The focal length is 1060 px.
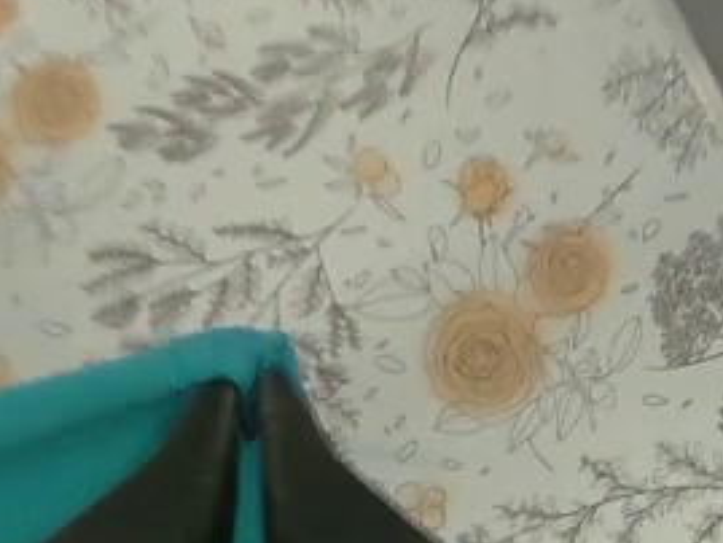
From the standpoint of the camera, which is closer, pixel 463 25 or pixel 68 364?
pixel 68 364

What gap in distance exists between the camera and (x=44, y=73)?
329 mm

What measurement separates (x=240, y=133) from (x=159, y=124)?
26 mm

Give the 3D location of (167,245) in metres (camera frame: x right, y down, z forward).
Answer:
(-0.061, -0.008, 0.330)

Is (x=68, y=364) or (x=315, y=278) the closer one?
(x=68, y=364)

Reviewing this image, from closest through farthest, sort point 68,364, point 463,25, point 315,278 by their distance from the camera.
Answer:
point 68,364 → point 315,278 → point 463,25

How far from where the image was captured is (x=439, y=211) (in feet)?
1.152

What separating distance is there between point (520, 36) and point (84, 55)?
0.147 meters

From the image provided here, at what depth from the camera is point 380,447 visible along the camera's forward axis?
335mm

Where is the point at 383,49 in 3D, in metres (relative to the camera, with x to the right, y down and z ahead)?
(0.007, -0.074, 0.355)

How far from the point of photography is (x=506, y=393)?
0.347 metres

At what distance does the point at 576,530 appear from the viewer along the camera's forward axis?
0.345m

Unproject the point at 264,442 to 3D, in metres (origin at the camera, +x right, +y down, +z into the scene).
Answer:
(-0.011, 0.019, 0.115)

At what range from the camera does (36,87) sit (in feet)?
1.077

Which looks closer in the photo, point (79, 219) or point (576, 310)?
point (79, 219)

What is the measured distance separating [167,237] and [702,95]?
192mm

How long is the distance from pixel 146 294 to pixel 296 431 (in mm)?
217

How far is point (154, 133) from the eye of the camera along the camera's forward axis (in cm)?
33.4

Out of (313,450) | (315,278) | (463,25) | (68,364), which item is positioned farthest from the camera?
(463,25)

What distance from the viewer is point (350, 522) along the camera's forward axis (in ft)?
0.301

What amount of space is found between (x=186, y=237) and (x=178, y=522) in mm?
247

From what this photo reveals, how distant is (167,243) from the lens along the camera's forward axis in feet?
1.083
